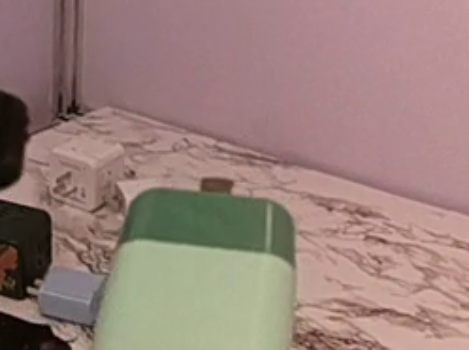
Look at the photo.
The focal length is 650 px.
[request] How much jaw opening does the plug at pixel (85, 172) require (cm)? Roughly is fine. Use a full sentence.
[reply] A grasp on the plug at pixel (85, 172) requires a jaw opening of about 7 cm.
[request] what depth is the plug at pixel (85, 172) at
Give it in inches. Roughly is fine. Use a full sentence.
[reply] Looking through the camera, the plug at pixel (85, 172) is about 25 in away.
